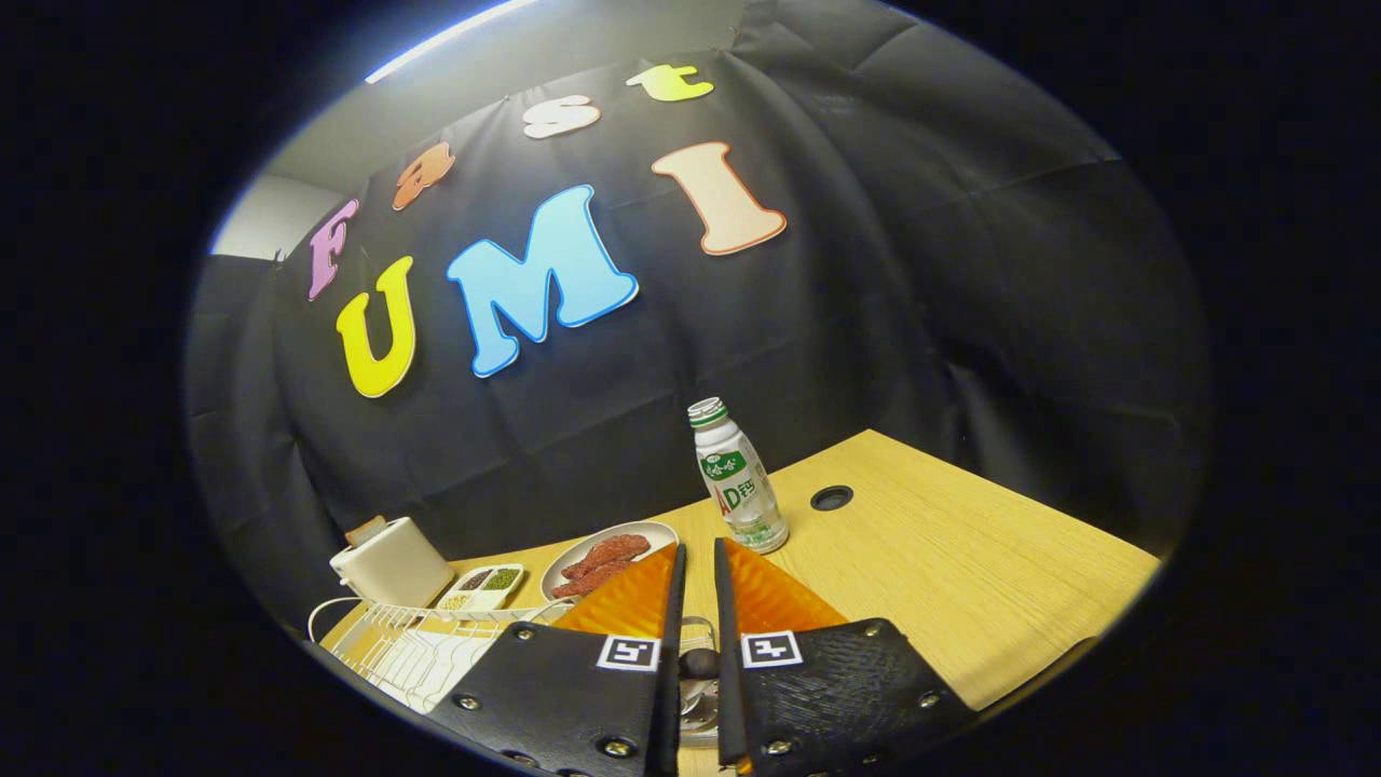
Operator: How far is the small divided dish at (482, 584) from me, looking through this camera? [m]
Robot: ~0.421 meters.
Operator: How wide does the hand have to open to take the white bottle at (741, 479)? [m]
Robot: ~0.058 meters.
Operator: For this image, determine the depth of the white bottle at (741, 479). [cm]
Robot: ~32.1 centimeters.
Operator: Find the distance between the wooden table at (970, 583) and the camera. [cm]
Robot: ~17.7 centimeters.
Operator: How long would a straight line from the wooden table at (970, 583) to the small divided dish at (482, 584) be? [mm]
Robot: ~644 millimeters.
